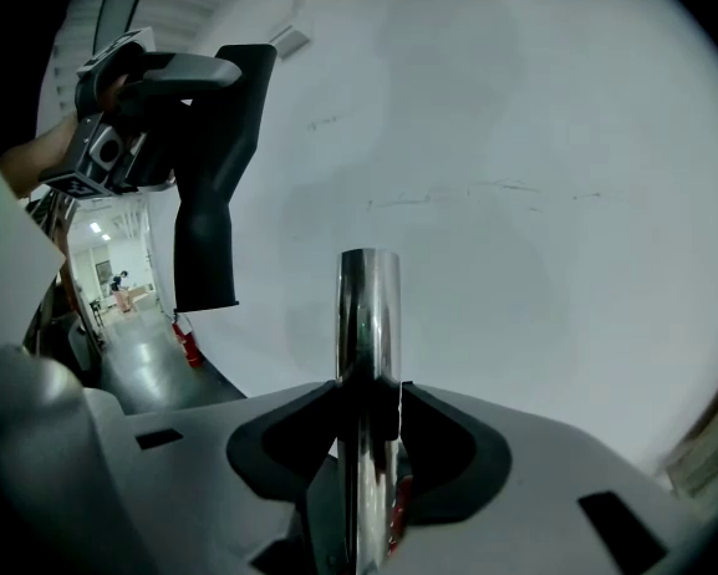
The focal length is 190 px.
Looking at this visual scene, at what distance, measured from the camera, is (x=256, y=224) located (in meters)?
0.40

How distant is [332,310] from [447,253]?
0.23 meters

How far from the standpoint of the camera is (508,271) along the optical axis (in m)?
0.20

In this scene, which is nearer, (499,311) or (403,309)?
(499,311)

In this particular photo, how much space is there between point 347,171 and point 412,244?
15.3cm

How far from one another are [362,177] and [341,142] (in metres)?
0.07

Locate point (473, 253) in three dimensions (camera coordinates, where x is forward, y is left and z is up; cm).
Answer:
(21.6, -14.8, 4.4)

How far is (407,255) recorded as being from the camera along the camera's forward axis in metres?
0.26

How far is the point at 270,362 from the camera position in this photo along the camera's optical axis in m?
0.55

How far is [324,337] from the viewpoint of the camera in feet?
1.27

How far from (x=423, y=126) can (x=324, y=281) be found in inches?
11.53

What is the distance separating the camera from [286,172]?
32.0cm

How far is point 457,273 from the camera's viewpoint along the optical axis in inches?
9.19

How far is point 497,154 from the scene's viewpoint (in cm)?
16.3

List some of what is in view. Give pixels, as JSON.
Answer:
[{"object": "shiny metal wand", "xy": [368, 319]}]

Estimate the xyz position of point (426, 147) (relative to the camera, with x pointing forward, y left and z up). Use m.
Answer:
(0.201, -0.085, 0.183)

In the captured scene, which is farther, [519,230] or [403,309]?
[403,309]

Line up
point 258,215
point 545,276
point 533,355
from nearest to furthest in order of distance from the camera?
point 545,276 → point 533,355 → point 258,215
